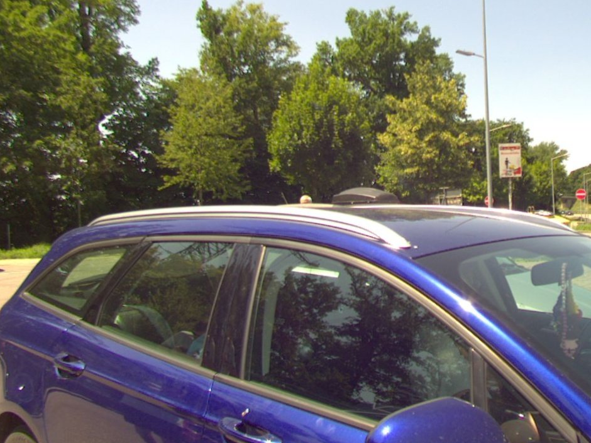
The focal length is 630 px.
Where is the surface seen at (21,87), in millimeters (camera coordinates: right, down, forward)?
(-12304, -5991, 30942)

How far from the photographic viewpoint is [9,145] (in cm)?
2702

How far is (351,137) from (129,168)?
51.6 ft

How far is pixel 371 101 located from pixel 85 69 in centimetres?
3964

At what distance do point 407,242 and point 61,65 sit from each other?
112 feet

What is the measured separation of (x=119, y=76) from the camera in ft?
127

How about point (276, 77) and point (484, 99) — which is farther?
point (276, 77)

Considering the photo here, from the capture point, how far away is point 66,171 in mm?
31240

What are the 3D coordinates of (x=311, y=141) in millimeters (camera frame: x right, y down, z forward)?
(999, -4267, 34541)

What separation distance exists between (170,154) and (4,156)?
8.59 meters

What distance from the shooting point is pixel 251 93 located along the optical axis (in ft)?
150

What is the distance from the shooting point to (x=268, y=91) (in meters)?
52.4

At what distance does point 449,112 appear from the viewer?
24.6m

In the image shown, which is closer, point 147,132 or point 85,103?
point 85,103

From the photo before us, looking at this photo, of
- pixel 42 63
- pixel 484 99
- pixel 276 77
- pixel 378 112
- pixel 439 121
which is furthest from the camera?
pixel 378 112

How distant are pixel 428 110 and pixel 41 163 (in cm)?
1574

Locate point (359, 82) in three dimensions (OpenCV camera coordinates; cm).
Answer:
(764, -1577, 7216)

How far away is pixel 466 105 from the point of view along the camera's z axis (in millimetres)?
23179

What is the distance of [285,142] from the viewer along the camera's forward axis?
115 feet

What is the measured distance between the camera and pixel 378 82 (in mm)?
70493

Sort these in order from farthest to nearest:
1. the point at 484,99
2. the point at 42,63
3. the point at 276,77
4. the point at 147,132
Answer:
the point at 276,77 > the point at 147,132 > the point at 42,63 > the point at 484,99

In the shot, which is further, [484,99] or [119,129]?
[119,129]

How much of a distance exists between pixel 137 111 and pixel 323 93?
11.7 m
